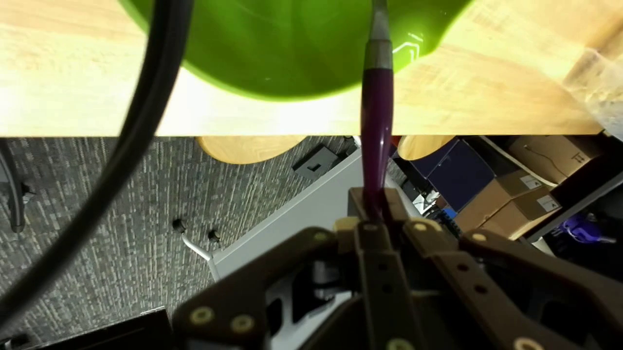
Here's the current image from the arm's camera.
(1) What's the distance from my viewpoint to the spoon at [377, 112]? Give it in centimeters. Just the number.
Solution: 15.2
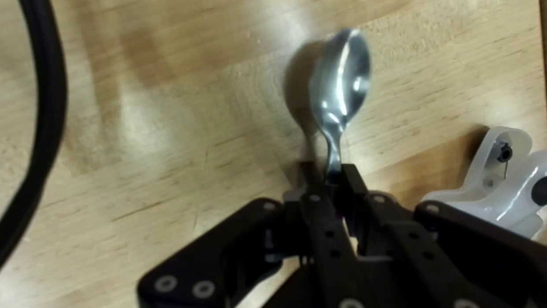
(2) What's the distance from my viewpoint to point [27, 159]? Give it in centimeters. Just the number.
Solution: 13.8
